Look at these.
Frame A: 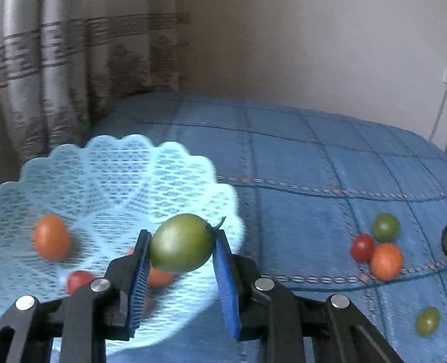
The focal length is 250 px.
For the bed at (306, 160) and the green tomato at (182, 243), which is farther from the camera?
The bed, I'd say.
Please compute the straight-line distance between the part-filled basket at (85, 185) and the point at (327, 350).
About 25.6 cm.
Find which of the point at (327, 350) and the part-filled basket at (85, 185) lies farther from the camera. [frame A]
It would be the part-filled basket at (85, 185).
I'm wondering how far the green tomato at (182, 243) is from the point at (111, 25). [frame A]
approx 49.5 cm
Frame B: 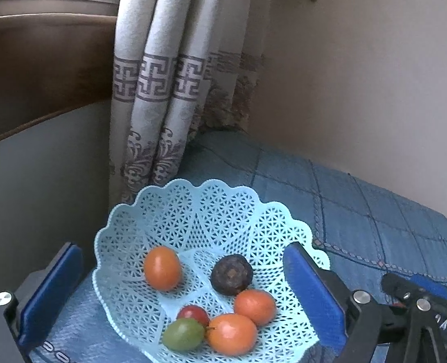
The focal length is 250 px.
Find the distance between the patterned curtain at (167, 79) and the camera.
Depth: 24.0 cm.
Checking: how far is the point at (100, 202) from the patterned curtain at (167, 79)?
About 21.8 cm, straight-line.
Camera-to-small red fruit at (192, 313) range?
I'd estimate 18.6 cm.
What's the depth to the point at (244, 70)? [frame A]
107.0 cm.
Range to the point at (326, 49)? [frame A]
Approximately 97.7 cm.
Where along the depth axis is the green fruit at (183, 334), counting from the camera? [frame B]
15.7 cm, roughly.
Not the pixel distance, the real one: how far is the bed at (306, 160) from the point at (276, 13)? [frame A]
I'd say 88.5 cm.
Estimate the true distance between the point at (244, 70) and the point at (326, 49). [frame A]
About 40.9 cm.
